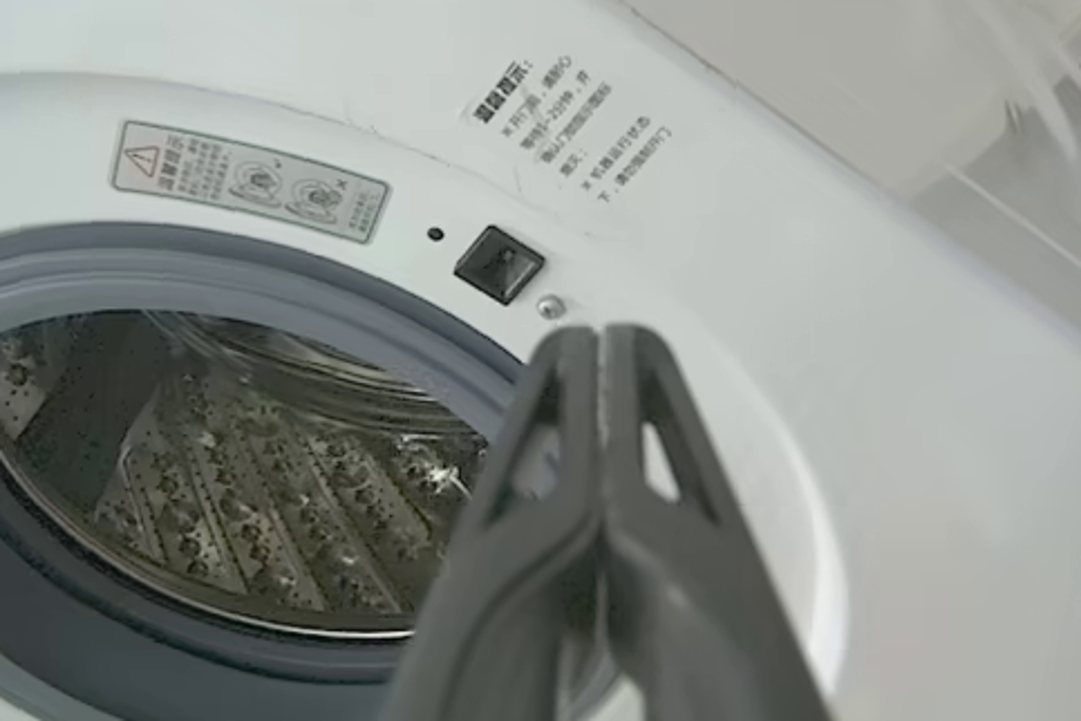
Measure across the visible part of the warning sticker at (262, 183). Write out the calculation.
Physical size ≈ 8.2 cm
Opposite edges: (116, 151), (381, 210)
Size in the image = √((381 - 116)² + (210 - 151)²) = 271 px
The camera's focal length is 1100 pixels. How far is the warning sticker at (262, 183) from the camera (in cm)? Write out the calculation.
Depth = focal length × physical size / size in the image = 1100 × 8.2 / 271 = 33.3 cm
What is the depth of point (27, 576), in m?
0.549
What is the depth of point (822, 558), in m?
0.403
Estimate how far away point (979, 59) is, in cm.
54.4
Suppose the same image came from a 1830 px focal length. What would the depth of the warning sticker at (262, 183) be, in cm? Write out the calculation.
Depth = focal length × physical size / size in the image = 1830 × 8.2 / 271 = 55.4 cm
